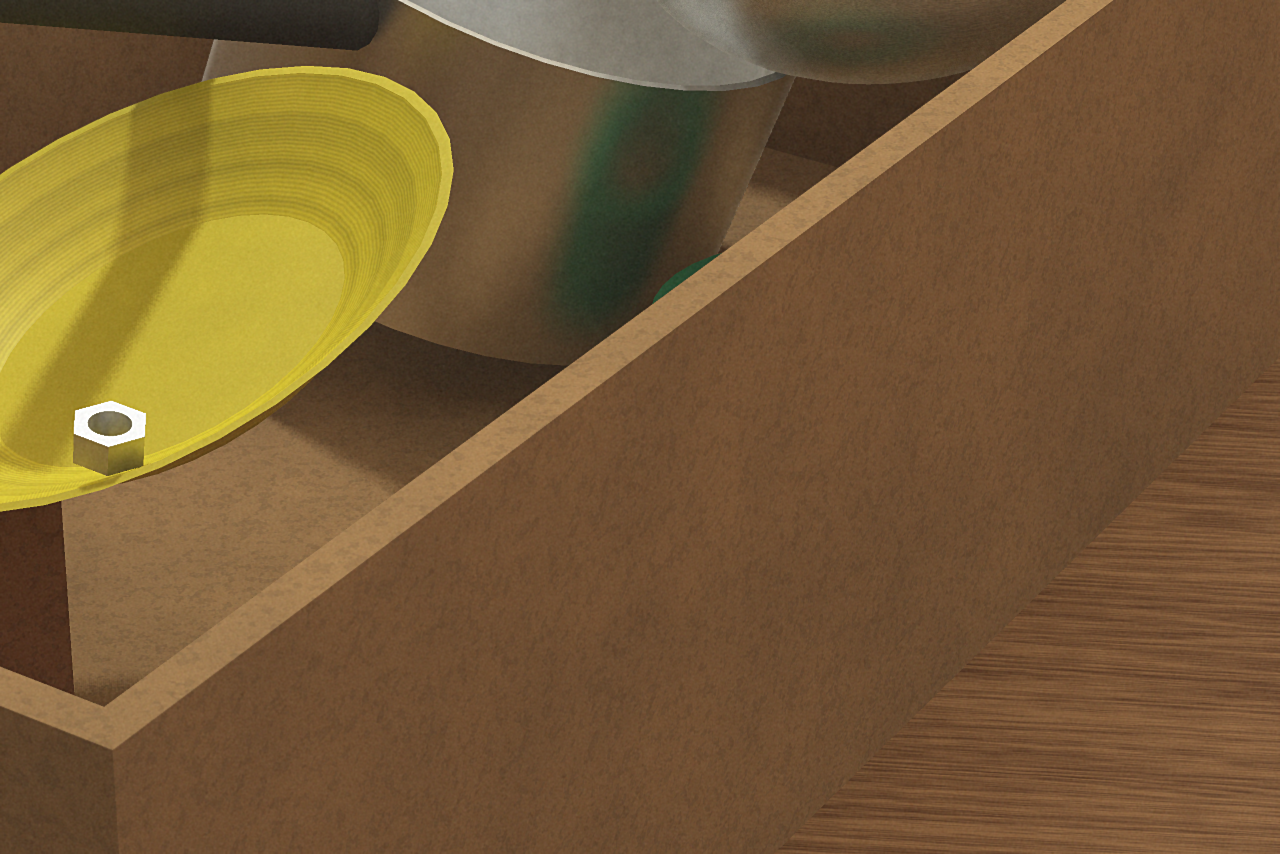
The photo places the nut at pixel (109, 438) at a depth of 87cm.
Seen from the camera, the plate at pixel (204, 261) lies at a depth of 96cm.
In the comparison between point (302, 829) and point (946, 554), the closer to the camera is point (302, 829).
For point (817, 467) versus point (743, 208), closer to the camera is point (817, 467).
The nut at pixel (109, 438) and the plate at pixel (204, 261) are 11cm apart.
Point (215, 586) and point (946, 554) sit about 20cm from each other.
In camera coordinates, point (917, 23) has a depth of 105cm.
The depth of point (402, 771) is 77cm.
